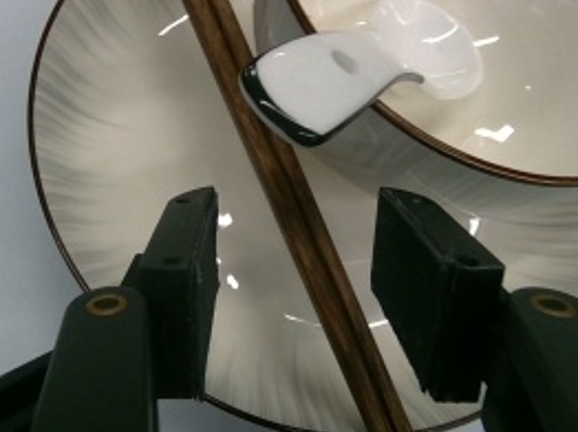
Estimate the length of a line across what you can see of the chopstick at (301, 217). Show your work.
True size ≈ 1.1 cm
Edge pixels: (281, 226), (317, 211)
Size in pixels = √((317 - 281)² + (226 - 211)²) = 39 px
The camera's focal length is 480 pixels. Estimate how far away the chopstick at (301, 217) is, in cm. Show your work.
Distance from the camera = focal length · true size / size in pixels = 480 · 1.1 / 39 = 13.5 cm
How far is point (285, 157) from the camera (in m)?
0.129
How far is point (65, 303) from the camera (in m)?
0.143
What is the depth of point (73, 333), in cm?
6.5
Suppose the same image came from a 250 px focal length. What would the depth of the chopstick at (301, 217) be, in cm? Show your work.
Distance from the camera = focal length · true size / size in pixels = 250 · 1.1 / 39 = 7.1 cm
